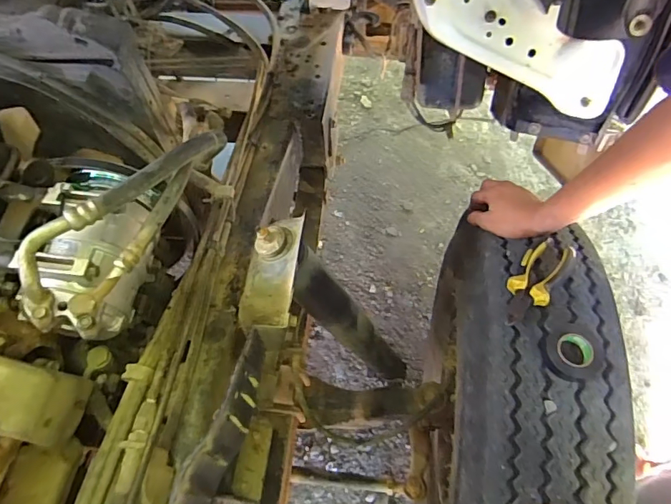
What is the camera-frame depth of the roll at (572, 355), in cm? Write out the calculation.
Edges: (541, 352), (605, 352)
Real size across the line of sight ≈ 7.4 cm
Apparent size = 605 − 541 = 64 px
Focal length ≈ 470 px
Depth = focal length × real size / apparent size = 470 × 7.4 / 64 = 54.3 cm
